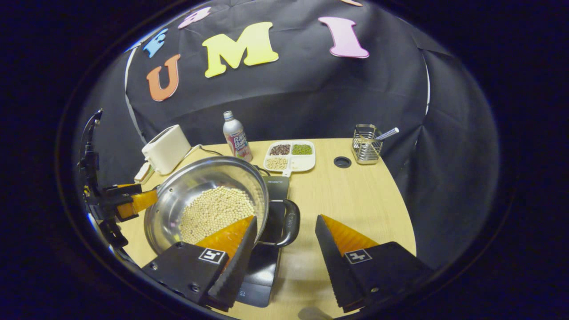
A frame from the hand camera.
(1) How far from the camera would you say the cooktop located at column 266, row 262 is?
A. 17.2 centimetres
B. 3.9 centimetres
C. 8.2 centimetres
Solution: A
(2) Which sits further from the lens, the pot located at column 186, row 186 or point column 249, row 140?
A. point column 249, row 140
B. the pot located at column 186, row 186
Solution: A
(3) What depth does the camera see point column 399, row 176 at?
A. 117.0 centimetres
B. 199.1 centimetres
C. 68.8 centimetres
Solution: C
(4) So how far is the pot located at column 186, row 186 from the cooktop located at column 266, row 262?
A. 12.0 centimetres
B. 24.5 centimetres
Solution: B
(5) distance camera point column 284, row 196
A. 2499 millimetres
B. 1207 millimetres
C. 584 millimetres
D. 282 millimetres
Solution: D
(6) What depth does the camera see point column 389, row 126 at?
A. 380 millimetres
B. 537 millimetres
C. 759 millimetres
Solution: B
